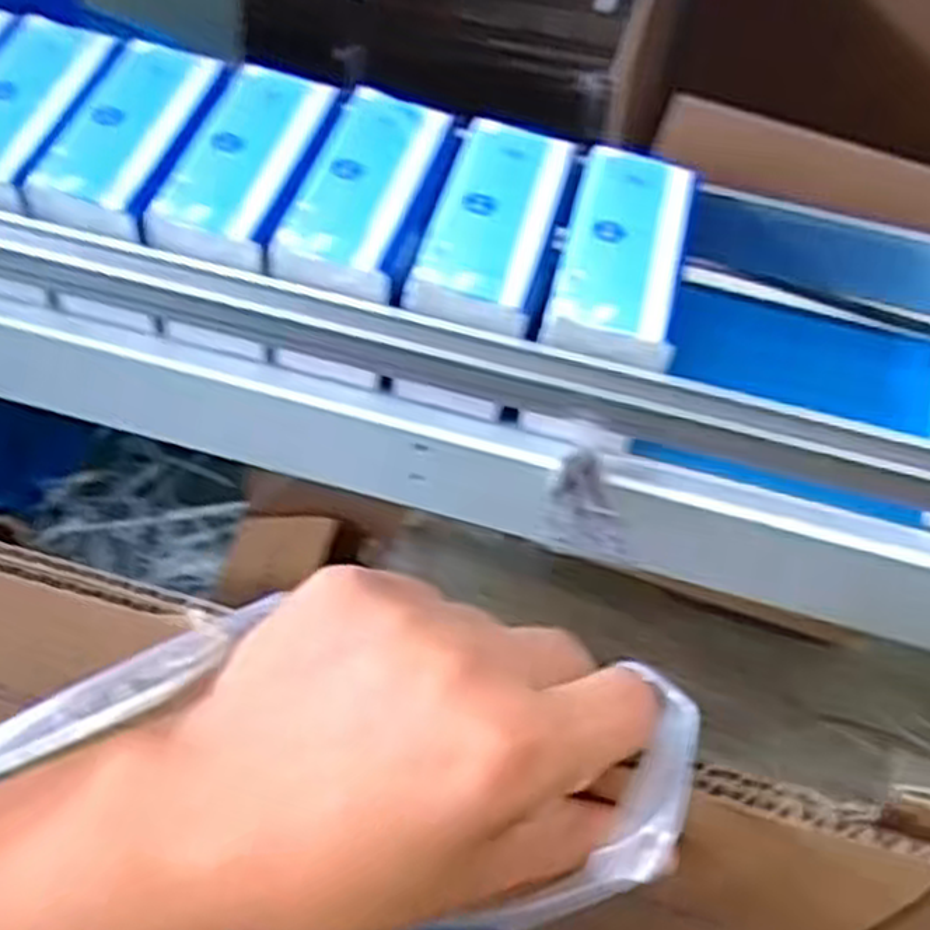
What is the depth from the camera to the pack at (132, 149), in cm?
58.3
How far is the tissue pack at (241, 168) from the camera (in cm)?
57.4
